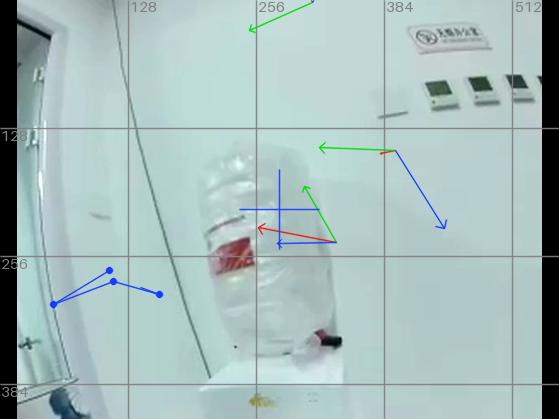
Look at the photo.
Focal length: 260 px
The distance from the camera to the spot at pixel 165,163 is 83.7 cm.
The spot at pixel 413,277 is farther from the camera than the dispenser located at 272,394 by 23.9 cm.
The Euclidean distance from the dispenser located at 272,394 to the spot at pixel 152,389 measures 62.0 cm.
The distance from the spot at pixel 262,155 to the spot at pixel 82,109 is 85.5 cm.
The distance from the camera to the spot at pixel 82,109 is 87.6 cm.
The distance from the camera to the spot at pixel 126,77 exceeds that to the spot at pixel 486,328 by 45.9 cm.
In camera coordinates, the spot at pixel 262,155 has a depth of 52.8 cm.
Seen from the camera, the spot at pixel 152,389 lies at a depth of 67.9 cm.
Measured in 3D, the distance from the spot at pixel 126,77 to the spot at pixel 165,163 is 50.5 cm.
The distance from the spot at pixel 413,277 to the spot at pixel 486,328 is 24.2 cm.
